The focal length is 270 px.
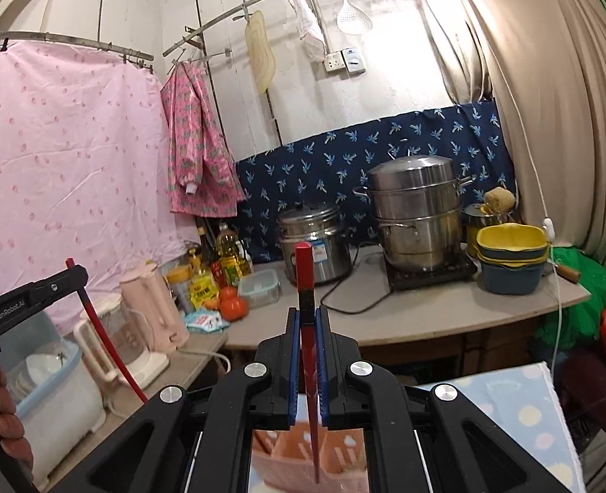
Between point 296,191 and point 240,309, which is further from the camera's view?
point 296,191

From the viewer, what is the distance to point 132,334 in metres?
0.581

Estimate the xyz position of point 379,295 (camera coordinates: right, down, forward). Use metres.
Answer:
(0.228, 0.146, 0.787)

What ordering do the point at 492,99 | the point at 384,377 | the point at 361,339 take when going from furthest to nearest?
the point at 492,99, the point at 361,339, the point at 384,377

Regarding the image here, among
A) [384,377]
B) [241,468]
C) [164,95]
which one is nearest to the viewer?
[241,468]

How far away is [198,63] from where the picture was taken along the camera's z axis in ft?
3.581

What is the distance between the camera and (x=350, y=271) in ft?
3.270

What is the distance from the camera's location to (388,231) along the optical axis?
769 millimetres

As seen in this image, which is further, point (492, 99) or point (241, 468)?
point (492, 99)

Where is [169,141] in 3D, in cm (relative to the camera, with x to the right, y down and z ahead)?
(-56.8, -44.5, 100.6)

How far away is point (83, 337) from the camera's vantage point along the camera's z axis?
467 millimetres

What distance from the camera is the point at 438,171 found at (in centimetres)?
64.7

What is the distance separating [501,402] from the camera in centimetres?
32.5

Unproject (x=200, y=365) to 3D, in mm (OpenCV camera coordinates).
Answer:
(-258, 298, 607)

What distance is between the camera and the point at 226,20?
40.63 inches

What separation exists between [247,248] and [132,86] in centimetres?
98.0

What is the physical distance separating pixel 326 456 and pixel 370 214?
0.979m

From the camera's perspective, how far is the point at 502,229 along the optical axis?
0.659 metres

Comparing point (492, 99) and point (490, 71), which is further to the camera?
point (492, 99)

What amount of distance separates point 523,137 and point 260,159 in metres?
1.064

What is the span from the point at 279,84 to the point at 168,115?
20.99 inches

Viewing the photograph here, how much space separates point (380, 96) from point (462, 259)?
2.499ft

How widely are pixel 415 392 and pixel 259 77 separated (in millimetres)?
1136
